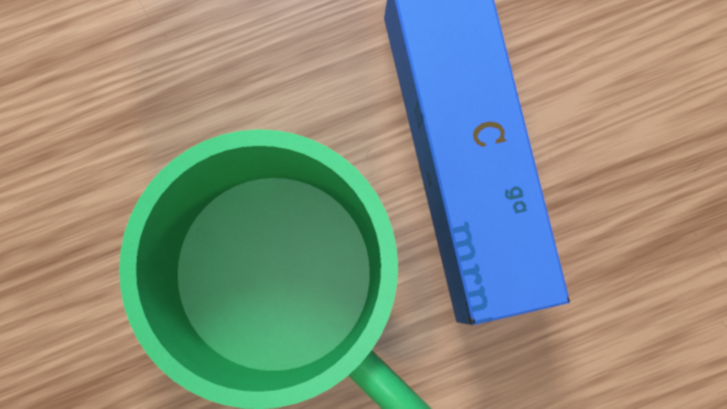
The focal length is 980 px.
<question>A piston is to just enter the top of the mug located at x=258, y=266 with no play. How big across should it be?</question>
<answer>around 7.1 cm</answer>
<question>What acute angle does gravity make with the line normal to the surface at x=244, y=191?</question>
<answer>around 0 deg</answer>
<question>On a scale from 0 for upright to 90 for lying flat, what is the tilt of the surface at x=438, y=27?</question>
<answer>around 90 deg</answer>
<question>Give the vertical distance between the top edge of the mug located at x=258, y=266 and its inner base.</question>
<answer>around 6.5 cm</answer>
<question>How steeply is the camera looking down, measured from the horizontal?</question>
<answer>around 84 deg</answer>
